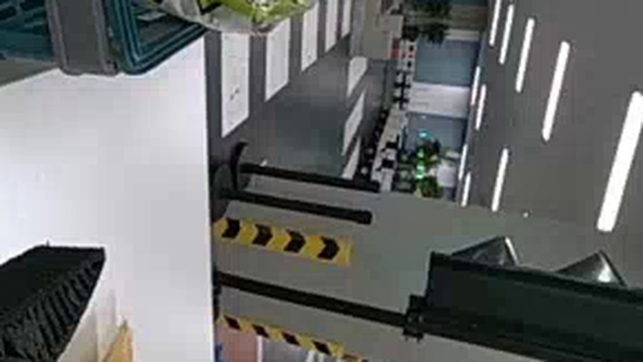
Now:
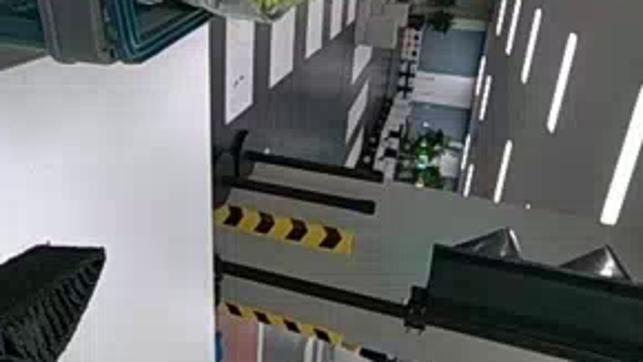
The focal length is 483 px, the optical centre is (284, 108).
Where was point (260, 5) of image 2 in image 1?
[251, 20]
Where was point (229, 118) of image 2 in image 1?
[226, 131]
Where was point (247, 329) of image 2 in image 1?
[246, 347]
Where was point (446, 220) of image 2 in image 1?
[443, 229]
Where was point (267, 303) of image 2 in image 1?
[265, 315]
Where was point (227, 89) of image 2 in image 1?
[223, 103]
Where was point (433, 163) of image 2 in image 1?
[430, 173]
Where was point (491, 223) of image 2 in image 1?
[488, 231]
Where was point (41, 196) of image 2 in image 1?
[45, 204]
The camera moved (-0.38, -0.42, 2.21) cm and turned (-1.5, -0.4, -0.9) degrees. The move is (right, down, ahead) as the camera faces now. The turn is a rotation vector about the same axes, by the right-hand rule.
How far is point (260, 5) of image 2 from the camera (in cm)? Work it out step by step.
In image 1: (251, 20)
Lens distortion: small
With the camera's turn undone = (251, 20) rotated by (1.5, 0.4, 0.9) degrees = (256, 6)
Shift in x = 256 - 260 = -4 px, too small to triangulate
Depth by eye: about 27.2 cm
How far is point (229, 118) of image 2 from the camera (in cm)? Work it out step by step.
In image 1: (226, 131)
Lens distortion: small
With the camera's turn undone = (226, 131) rotated by (1.5, 0.4, 0.9) degrees = (229, 117)
Shift in y = 117 - 118 = -1 px, too small to triangulate
Depth by eye: about 279.3 cm
